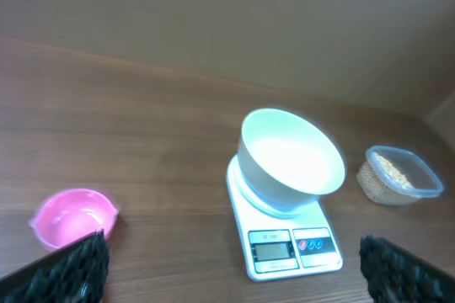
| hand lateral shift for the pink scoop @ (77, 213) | 189 millimetres to the left |
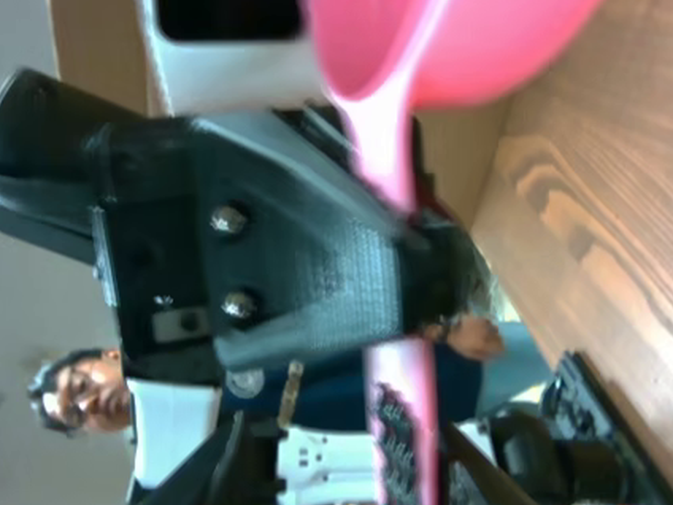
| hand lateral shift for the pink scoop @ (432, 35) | 13 millimetres to the right |
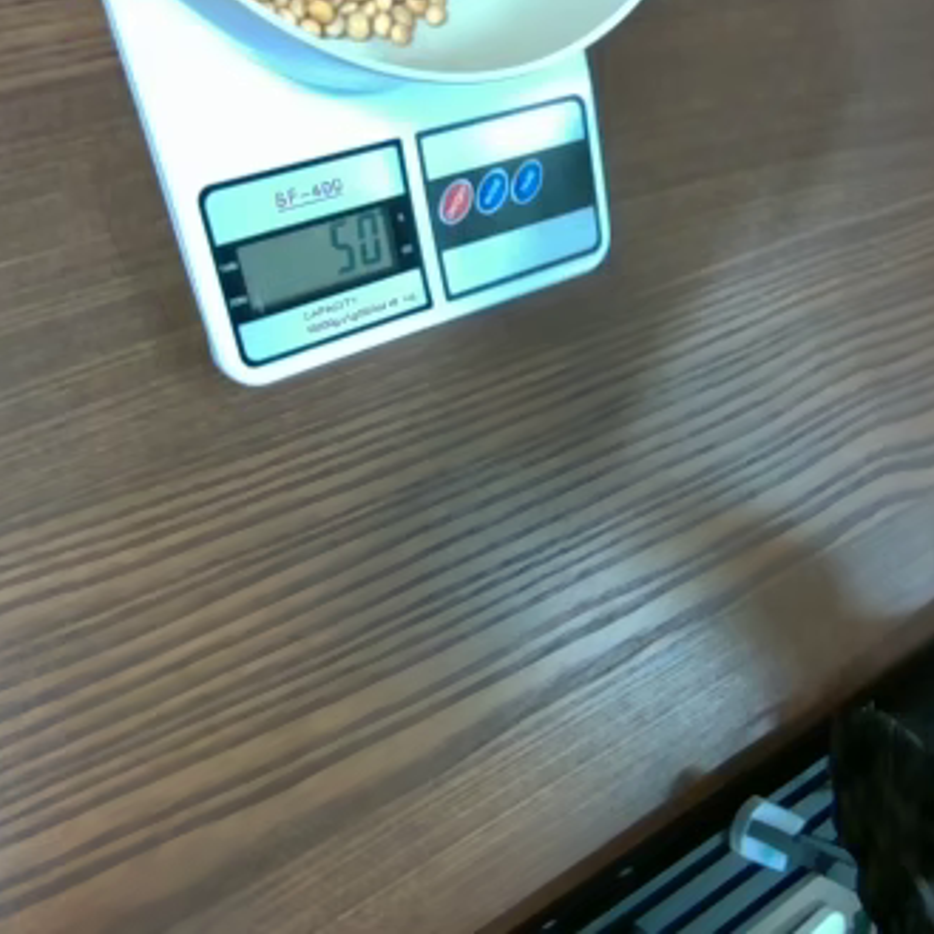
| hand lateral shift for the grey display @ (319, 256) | 34 millimetres to the left |
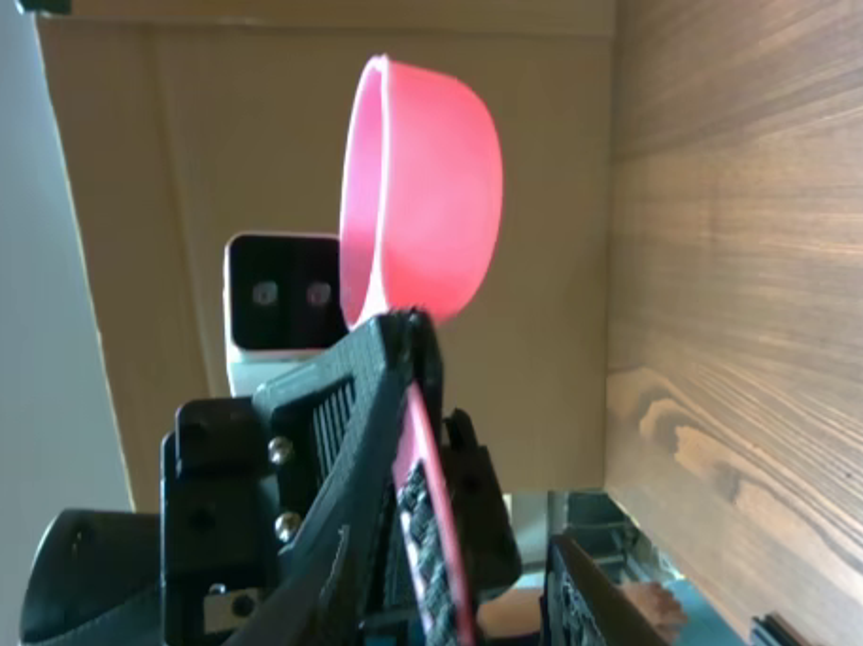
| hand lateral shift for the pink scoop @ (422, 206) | 7 millimetres to the left |
